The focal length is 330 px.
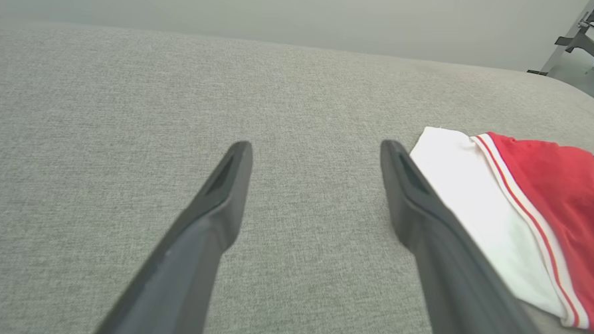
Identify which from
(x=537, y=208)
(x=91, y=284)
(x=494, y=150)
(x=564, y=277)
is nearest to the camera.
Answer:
(x=91, y=284)

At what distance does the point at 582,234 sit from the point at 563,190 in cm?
3.2

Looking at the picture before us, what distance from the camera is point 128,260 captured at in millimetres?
173

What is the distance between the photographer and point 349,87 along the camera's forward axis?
34.0cm

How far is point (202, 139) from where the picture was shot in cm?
23.9

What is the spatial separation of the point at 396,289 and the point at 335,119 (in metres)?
0.150

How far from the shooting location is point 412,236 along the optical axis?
0.082 meters

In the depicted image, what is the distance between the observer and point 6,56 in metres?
0.270

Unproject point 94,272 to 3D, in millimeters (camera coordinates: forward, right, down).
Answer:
(166, -100, 52)

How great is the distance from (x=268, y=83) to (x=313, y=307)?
207 millimetres

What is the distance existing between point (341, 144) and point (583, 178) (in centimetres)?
18.2

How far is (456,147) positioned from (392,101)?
0.083 meters

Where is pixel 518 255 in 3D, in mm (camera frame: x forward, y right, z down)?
(221, 149, 59)

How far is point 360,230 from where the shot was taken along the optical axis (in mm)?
213

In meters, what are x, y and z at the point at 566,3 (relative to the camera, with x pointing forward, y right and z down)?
(0.626, 0.572, -0.344)

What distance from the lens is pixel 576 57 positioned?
6.609 ft

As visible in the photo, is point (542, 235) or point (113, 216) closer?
point (113, 216)

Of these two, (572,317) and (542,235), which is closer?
(572,317)

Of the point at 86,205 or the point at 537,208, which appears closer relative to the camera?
the point at 86,205

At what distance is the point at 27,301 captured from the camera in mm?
152

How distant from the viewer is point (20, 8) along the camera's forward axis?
1.753ft

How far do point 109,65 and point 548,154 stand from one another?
39.0 cm

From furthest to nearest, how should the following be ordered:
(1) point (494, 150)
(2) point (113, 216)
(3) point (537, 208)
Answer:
(1) point (494, 150)
(3) point (537, 208)
(2) point (113, 216)
